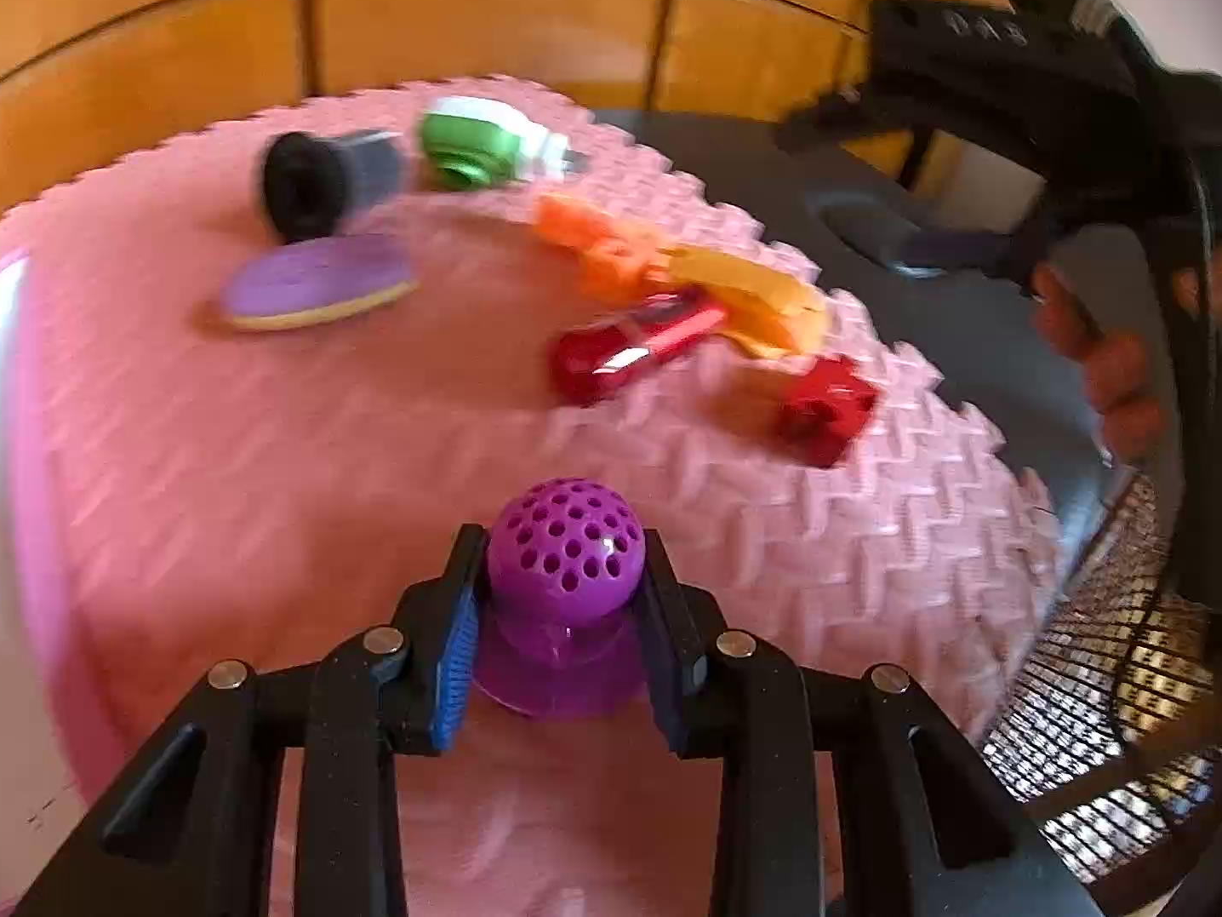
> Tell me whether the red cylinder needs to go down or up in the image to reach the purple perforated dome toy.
down
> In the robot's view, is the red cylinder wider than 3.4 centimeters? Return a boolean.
False
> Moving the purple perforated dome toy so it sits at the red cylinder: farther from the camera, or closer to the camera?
farther
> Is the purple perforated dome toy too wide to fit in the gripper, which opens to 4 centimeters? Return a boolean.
False
